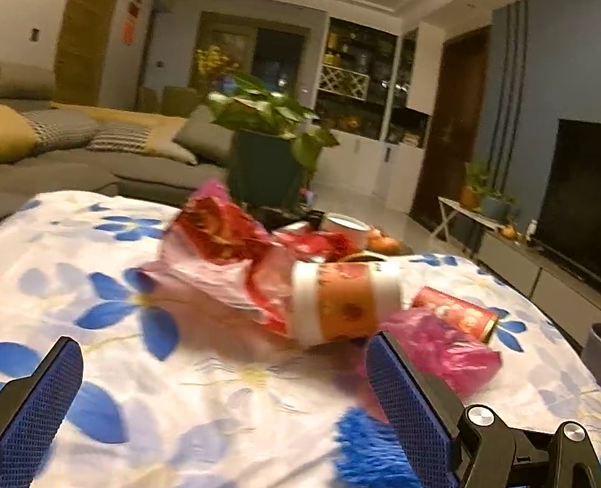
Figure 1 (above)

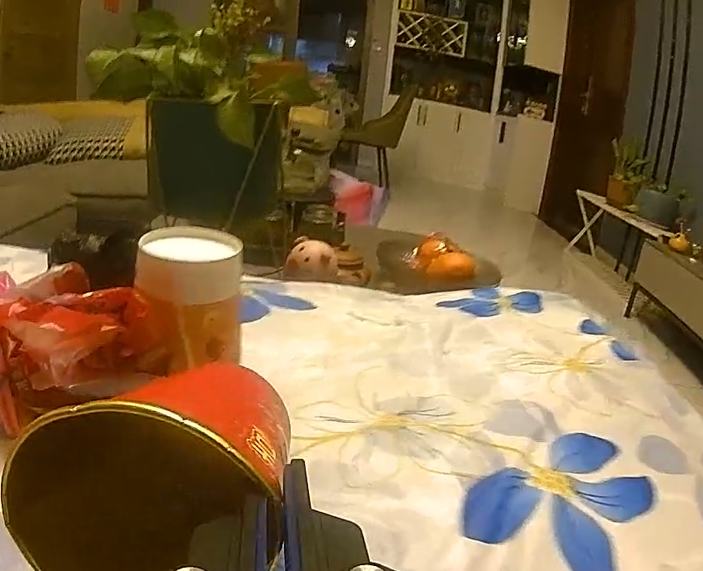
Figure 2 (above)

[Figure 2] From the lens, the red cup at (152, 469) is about 13 cm away.
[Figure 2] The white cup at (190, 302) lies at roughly 24 cm from the camera.
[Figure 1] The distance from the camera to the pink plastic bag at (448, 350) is 24 cm.
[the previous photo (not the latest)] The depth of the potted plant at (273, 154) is 76 cm.
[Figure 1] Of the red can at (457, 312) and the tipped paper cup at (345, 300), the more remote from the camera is the red can.
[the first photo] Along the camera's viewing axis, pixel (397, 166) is 474 cm out.
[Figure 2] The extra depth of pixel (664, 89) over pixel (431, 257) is 165 cm.
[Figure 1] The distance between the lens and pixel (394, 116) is 493 cm.
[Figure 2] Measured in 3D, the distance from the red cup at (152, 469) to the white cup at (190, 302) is 12 cm.
